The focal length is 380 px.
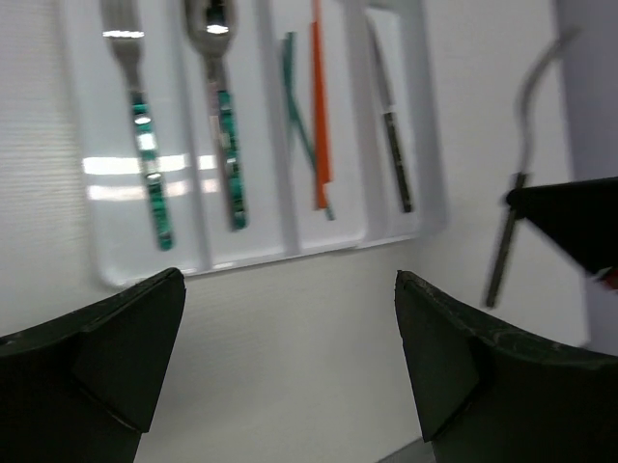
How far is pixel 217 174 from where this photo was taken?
13.03 inches

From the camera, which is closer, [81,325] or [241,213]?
[81,325]

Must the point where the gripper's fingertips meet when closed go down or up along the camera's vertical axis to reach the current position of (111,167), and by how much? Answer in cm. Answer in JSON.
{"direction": "up", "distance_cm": 6.9}

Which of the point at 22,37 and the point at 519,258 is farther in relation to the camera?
the point at 519,258

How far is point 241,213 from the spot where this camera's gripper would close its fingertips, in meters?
0.191

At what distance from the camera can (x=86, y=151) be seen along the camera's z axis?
11.09 inches

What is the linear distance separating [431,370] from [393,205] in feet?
1.126

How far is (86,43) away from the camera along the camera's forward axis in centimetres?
28.2

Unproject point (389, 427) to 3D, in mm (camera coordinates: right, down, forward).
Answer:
(100, 220, 429)

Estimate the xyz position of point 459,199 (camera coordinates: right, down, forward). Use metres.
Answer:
(0.206, -0.047, 0.495)

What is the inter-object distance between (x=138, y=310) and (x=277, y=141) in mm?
274

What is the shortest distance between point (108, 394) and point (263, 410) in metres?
0.287

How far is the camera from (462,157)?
500 mm

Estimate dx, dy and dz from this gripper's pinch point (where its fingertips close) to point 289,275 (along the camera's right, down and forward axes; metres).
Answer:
(-0.007, 0.022, 0.219)

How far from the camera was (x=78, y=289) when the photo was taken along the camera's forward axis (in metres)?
0.280

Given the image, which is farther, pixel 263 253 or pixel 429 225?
pixel 429 225

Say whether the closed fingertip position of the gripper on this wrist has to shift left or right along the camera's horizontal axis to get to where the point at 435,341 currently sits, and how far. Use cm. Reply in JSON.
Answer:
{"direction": "right", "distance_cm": 4.2}

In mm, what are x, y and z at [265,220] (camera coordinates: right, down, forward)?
(-34, -14, 352)

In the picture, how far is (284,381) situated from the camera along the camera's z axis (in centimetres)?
36.4

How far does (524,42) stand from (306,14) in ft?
1.316

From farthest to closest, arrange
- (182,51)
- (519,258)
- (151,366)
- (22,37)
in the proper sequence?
(519,258) → (182,51) → (22,37) → (151,366)

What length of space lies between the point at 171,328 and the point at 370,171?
0.318 m

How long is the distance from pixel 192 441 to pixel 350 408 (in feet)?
0.546

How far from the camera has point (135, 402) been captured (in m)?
0.108

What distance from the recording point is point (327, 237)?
386 millimetres

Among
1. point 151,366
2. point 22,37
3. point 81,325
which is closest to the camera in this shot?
point 81,325

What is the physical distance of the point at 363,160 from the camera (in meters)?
0.410
